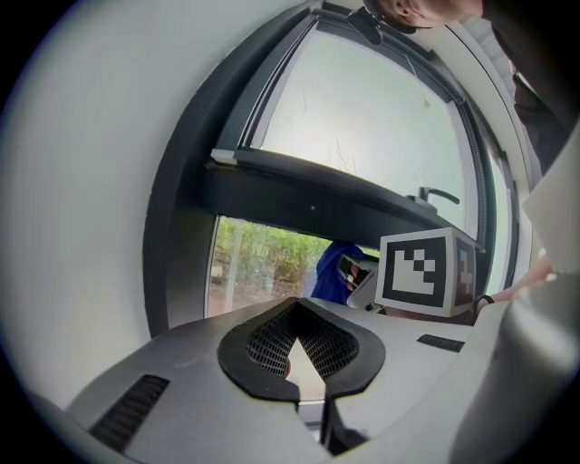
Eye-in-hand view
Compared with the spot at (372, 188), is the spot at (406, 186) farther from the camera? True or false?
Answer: True.
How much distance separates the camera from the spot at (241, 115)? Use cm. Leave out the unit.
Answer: 15.4
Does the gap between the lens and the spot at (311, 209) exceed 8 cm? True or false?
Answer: True.
